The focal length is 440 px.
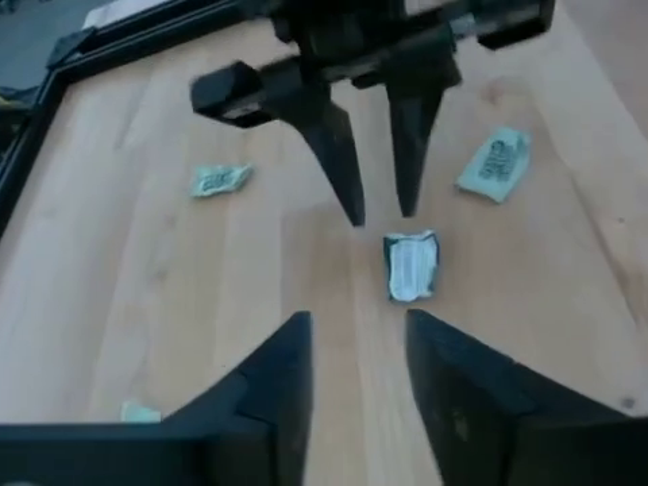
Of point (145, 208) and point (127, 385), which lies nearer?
point (127, 385)

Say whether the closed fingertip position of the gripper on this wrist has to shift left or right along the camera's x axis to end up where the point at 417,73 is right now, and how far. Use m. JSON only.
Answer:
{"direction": "right", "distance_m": 0.036}

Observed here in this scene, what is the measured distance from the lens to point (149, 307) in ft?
1.027

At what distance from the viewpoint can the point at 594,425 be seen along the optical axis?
4.5 centimetres

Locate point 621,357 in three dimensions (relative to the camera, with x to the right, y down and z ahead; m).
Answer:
(0.139, 0.054, 0.205)

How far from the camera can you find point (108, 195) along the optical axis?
399 mm

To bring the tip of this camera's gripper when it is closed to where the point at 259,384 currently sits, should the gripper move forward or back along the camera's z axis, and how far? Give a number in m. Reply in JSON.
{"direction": "back", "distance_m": 0.042}

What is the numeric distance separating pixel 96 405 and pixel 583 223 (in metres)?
0.320

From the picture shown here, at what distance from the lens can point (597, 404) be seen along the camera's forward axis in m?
0.061

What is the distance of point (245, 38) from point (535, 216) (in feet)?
1.191

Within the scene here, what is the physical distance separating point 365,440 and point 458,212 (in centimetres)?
14.6

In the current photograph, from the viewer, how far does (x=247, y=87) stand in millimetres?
221

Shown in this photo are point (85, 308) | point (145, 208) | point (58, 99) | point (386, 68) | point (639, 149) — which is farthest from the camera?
point (58, 99)

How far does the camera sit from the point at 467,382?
72 millimetres

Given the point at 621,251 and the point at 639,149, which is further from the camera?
the point at 639,149

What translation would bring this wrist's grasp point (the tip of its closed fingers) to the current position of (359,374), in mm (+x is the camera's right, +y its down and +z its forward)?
(11, 52, 129)

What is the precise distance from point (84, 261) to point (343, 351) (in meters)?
0.245

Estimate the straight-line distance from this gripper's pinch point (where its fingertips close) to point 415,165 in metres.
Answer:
0.129

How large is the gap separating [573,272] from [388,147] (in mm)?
150

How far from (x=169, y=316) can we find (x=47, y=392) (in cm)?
10.2

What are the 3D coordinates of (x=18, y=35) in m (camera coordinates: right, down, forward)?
(-1.972, -1.335, 2.762)

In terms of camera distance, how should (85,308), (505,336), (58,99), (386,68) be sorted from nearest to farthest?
(386,68) < (505,336) < (85,308) < (58,99)

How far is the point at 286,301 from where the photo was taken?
0.915 ft

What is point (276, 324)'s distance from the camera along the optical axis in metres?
0.273

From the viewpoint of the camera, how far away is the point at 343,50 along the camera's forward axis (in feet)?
0.662

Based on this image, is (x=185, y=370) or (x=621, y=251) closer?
(x=621, y=251)

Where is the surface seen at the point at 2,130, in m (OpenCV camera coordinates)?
(-0.380, -0.133, 0.504)
